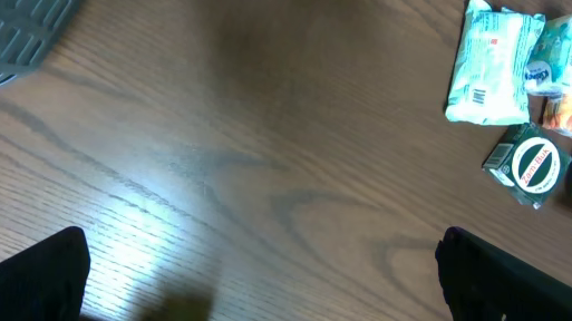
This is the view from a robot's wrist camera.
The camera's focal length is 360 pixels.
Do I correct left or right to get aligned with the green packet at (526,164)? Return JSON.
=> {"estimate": "right"}
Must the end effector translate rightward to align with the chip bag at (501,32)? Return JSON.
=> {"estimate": true}
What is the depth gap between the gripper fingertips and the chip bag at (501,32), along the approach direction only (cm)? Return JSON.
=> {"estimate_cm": 27.3}
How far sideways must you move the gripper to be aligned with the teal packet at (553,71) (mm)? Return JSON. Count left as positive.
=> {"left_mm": -276}
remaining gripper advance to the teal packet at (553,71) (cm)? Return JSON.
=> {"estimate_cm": 25.3}
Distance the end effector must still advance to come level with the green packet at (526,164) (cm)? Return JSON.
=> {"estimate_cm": 23.2}
